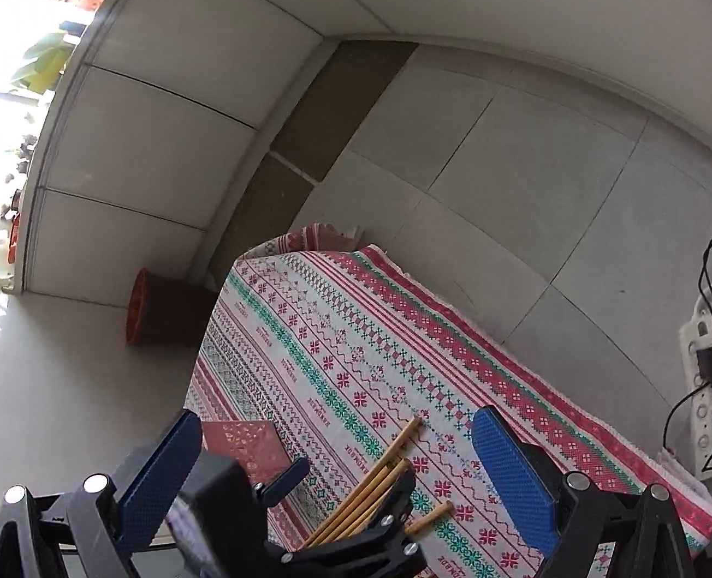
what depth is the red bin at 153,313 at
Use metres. Roughly 0.902 m.
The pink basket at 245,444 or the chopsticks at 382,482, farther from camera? The pink basket.
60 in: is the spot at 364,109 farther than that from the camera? No.
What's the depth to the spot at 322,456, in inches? Roughly 13.0 in.
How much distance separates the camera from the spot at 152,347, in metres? Roughly 1.050 m.
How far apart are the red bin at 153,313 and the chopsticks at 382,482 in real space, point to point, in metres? Roughly 0.914 m.
